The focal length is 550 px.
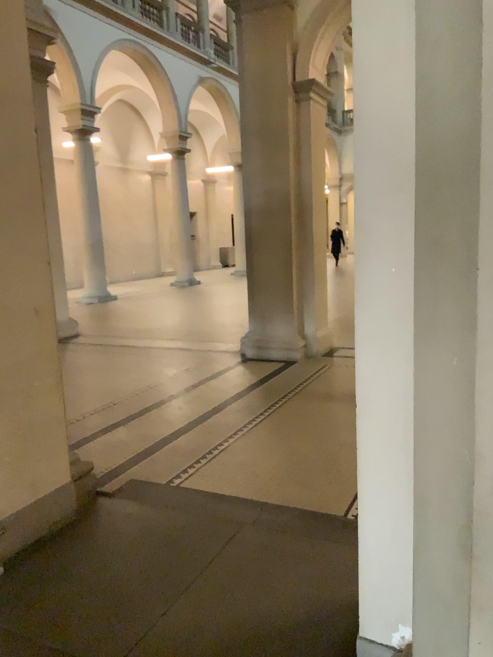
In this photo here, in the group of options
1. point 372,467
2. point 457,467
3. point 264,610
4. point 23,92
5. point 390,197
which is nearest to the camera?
point 457,467

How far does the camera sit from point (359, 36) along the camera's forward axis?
152cm

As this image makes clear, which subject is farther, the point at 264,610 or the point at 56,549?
the point at 56,549

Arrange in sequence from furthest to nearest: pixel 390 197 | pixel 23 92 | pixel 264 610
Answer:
1. pixel 23 92
2. pixel 264 610
3. pixel 390 197

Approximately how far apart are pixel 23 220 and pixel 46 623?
70.3 inches

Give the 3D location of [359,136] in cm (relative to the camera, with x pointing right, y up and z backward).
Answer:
(32, 52, -153)

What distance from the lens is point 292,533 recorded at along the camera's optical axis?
2.73 meters

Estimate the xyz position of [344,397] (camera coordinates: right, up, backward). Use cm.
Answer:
(87, -67, -482)

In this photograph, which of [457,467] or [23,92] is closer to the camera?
[457,467]

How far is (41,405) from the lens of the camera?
9.11ft

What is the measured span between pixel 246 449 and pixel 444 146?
9.40ft

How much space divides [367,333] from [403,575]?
72 centimetres

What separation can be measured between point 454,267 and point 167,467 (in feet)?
8.94

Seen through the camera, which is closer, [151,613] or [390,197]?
[390,197]

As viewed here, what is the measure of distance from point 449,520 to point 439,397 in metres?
0.32

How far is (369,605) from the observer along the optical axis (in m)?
1.74

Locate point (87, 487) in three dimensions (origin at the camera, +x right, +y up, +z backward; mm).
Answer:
(-912, -959, -3160)

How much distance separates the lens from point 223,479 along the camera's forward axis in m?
3.34

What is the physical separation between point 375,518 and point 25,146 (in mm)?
2286

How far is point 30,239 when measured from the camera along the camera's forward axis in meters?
2.71

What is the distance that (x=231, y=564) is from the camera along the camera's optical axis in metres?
2.49

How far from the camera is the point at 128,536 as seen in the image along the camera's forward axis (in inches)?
109

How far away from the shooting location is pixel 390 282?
1523 mm
